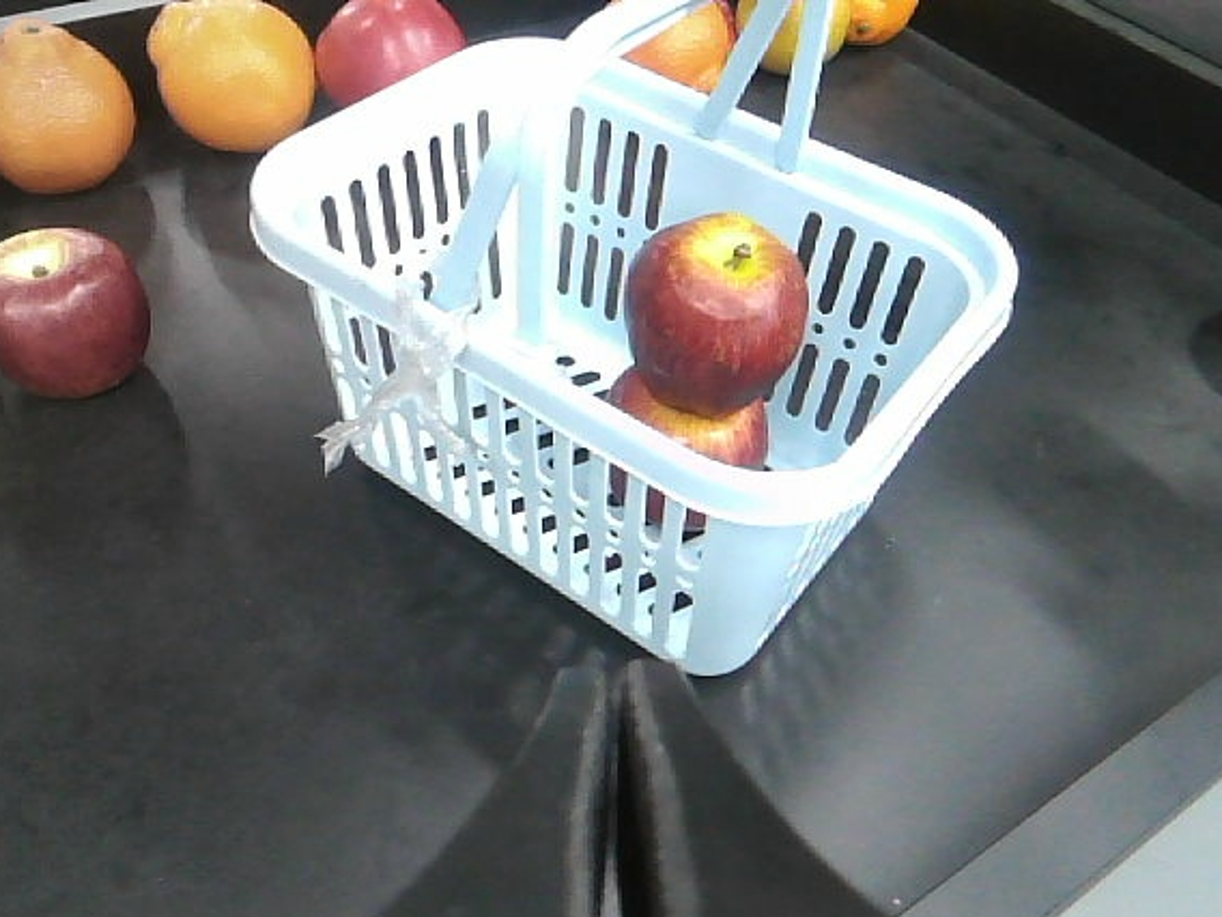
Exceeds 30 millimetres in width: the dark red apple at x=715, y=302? Yes
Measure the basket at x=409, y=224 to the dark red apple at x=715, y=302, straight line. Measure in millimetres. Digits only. 167
